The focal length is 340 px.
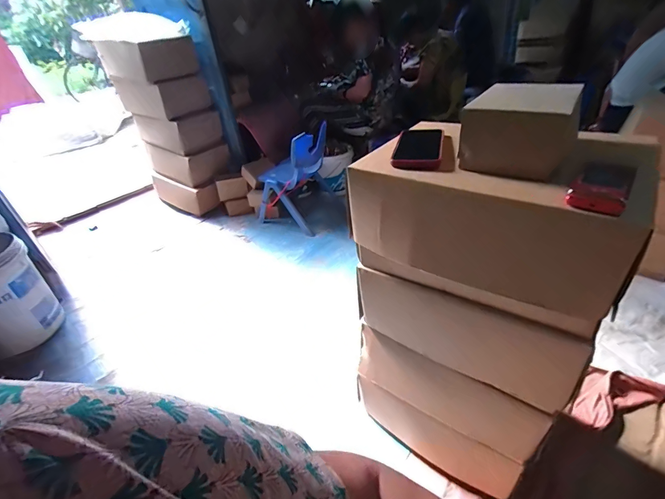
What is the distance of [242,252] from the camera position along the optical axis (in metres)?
1.692

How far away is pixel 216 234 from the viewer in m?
1.731

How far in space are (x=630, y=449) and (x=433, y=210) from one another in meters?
0.815

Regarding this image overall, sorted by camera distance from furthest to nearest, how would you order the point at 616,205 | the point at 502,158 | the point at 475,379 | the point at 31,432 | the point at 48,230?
the point at 48,230 → the point at 475,379 → the point at 502,158 → the point at 616,205 → the point at 31,432

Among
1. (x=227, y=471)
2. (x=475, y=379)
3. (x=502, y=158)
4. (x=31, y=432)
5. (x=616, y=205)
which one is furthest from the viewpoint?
(x=475, y=379)

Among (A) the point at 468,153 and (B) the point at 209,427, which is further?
(A) the point at 468,153

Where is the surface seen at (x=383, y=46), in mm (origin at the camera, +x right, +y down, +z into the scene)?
(241, -964, 1634)

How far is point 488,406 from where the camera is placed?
651 millimetres

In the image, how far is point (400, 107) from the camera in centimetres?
214.6

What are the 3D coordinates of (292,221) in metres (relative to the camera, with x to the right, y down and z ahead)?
(-0.196, -0.138, 1.703)

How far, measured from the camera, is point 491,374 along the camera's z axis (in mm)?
604

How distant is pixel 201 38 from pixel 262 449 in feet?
6.030

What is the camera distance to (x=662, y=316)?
3.475 ft

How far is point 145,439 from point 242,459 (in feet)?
0.199

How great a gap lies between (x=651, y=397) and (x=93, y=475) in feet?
3.909

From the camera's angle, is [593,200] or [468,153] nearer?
[593,200]

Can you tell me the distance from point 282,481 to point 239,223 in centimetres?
163.1

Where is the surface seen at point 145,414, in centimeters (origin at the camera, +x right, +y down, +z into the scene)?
(-8.5, 7.5, 15.7)

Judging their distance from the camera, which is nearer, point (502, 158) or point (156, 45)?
point (502, 158)

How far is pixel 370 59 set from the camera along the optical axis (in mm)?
1629

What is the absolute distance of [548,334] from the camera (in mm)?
499

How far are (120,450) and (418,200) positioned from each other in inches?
17.57

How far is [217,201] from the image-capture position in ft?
6.020
